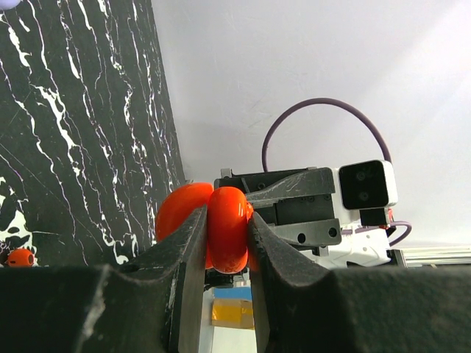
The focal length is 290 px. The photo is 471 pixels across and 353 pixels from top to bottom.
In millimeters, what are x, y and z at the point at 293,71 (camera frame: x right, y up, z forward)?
(144, 242, 650)

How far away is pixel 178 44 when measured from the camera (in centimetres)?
63.1

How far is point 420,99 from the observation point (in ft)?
2.160

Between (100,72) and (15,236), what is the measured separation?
224 mm

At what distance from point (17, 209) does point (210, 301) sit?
0.862m

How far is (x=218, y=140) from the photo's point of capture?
736 millimetres

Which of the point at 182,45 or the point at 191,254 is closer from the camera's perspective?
the point at 191,254

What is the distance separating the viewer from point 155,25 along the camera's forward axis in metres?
0.588

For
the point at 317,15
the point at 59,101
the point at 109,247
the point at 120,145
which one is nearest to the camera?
the point at 59,101

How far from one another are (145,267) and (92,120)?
0.302 metres

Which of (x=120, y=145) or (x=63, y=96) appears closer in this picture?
(x=63, y=96)

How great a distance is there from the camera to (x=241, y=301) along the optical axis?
0.997m

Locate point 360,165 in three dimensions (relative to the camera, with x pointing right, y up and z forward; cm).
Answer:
(11.7, 1.1, 25.7)

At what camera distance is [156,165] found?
1.780 feet

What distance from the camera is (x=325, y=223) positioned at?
9.19 inches

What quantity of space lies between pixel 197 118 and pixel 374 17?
1.435 feet

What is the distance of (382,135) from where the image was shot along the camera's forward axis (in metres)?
0.706
